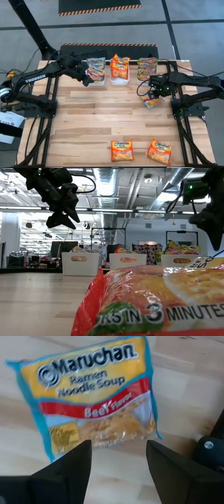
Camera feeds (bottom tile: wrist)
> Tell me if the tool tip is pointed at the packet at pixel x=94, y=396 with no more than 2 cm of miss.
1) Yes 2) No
2)
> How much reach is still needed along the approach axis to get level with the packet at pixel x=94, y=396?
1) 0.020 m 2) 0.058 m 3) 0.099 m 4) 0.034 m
2)
